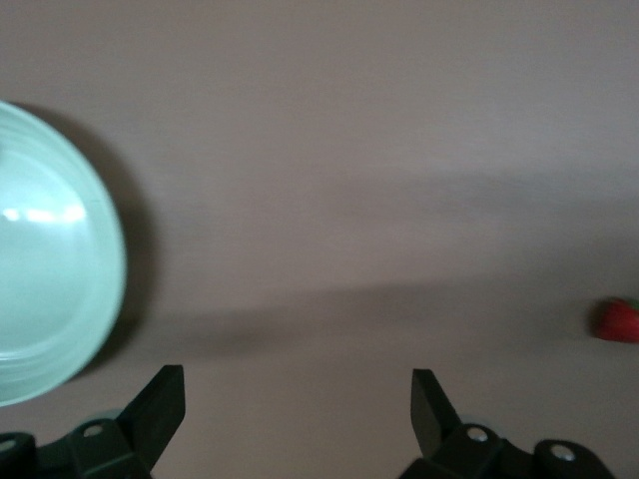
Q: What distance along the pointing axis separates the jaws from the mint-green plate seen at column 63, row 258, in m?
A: 0.098m
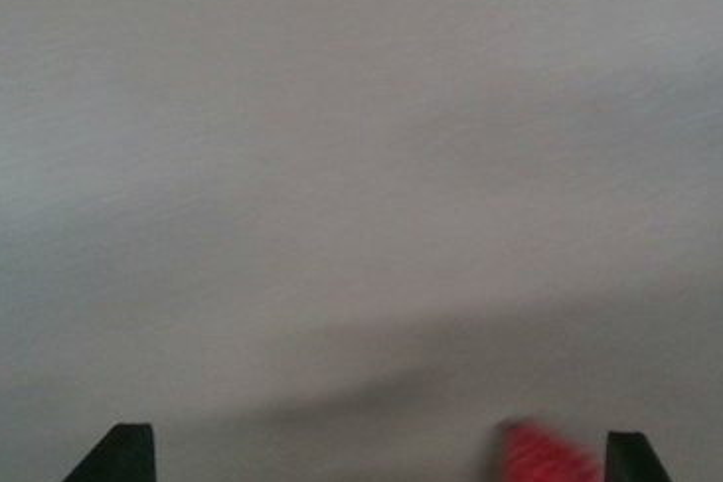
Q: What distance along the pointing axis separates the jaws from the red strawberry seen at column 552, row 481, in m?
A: 0.049m
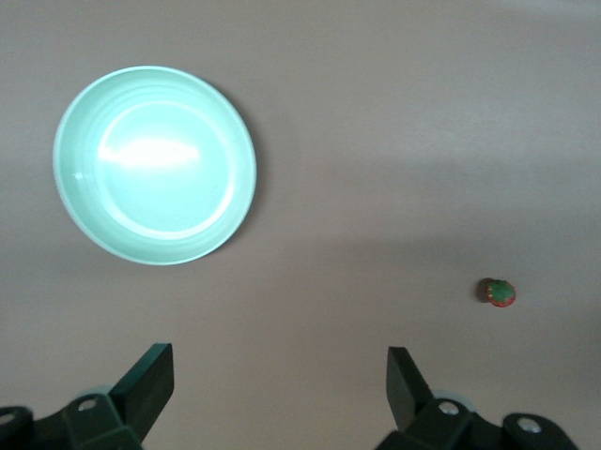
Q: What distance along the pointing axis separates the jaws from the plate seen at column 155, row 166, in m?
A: 0.231m
